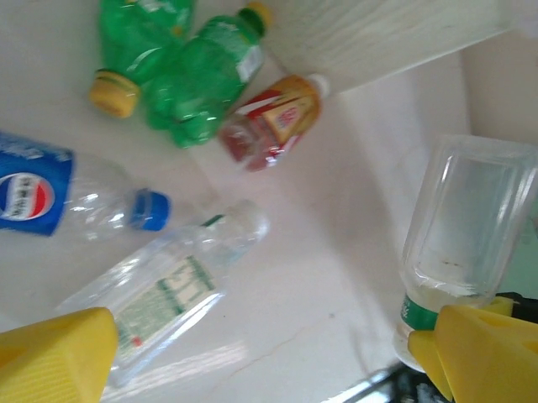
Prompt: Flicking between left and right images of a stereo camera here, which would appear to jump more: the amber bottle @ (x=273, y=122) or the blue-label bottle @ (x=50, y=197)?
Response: the blue-label bottle

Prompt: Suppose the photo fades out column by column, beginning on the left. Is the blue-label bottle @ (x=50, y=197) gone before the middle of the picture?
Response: yes

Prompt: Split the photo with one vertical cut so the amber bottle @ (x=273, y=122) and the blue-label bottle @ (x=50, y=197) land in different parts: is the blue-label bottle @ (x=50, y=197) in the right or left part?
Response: left

